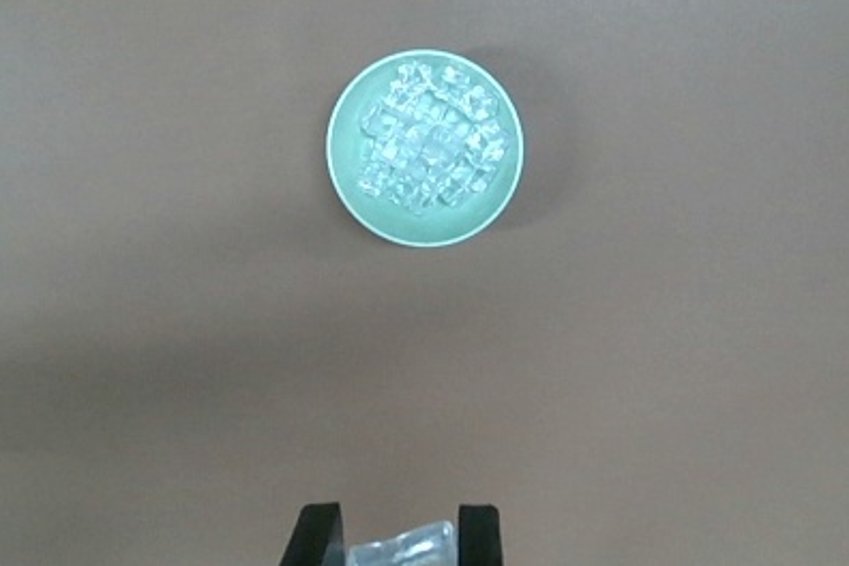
Give me the width of the pale green bowl at <440, 228>, please. [inches] Return JSON.
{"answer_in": 5.3}
i need the depth for the pale green bowl at <440, 228>
[inches] Return JSON.
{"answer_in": 23.1}
